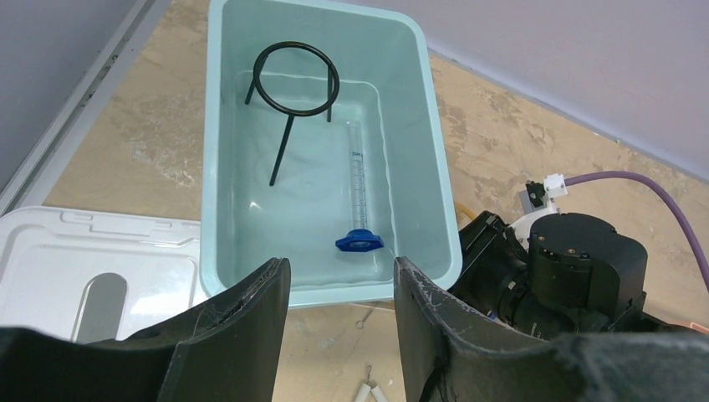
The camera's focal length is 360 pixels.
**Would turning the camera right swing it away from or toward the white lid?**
Away from.

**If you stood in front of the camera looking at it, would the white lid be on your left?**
No.

